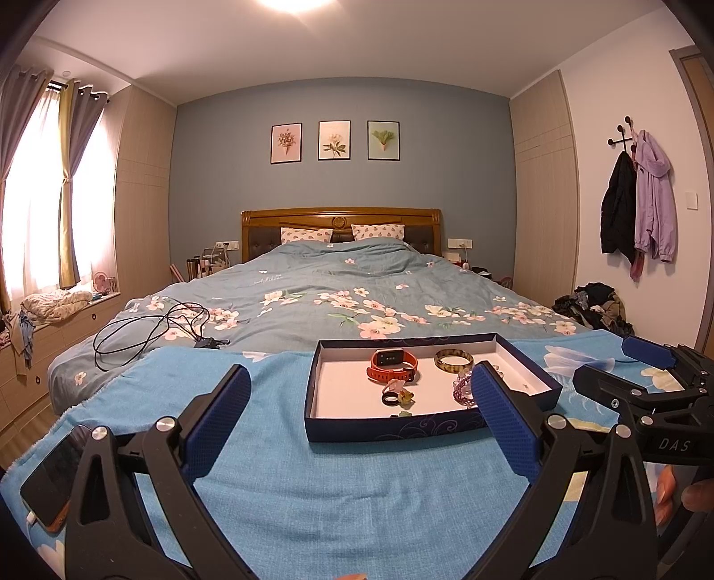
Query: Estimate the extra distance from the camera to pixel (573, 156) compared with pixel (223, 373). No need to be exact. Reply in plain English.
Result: The difference in camera distance, pixel (573, 156) minus pixel (223, 373), is 1.1 m.
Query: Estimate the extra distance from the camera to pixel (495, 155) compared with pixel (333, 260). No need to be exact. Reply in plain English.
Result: The difference in camera distance, pixel (495, 155) minus pixel (333, 260), is 0.5 m.
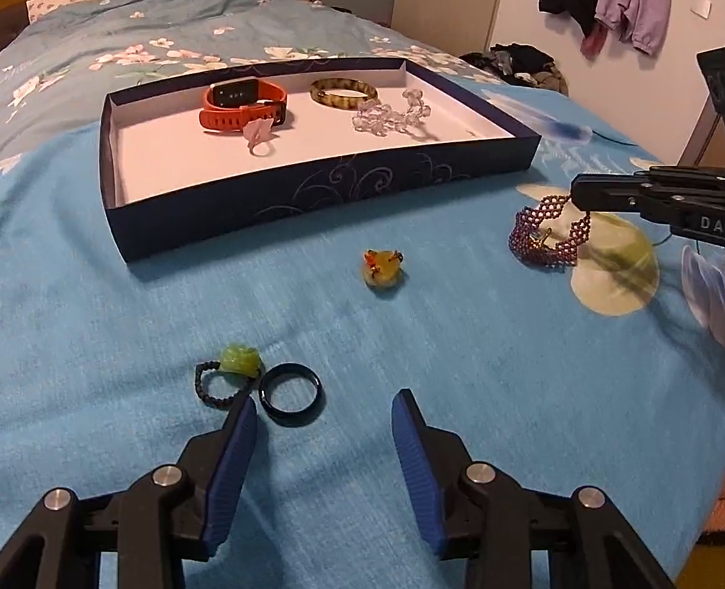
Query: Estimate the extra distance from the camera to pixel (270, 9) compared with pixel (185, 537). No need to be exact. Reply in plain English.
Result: The difference in camera distance, pixel (270, 9) minus pixel (185, 537), is 1.1 m.
